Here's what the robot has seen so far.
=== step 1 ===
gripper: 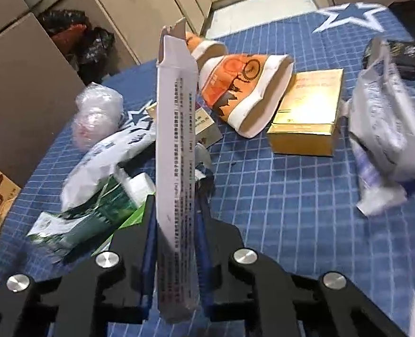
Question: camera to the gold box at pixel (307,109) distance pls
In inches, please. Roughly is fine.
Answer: 9

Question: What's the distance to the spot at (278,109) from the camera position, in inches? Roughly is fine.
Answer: 11

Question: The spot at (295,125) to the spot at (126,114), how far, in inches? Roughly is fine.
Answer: 11

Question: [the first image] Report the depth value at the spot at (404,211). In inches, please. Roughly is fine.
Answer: 6

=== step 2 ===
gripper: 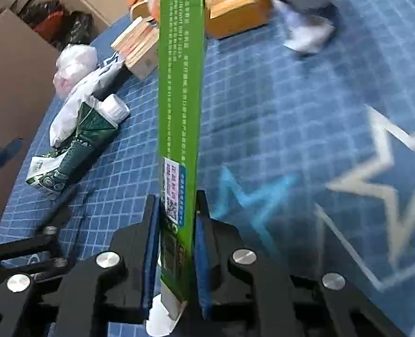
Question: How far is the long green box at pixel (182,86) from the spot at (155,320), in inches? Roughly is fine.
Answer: 5

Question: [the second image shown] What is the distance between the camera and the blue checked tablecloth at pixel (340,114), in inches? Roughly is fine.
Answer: 6

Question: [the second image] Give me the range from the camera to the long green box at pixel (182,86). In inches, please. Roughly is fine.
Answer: 3

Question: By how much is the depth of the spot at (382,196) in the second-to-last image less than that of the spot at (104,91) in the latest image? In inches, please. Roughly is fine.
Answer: 6

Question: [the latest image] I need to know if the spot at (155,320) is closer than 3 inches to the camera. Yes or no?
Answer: no

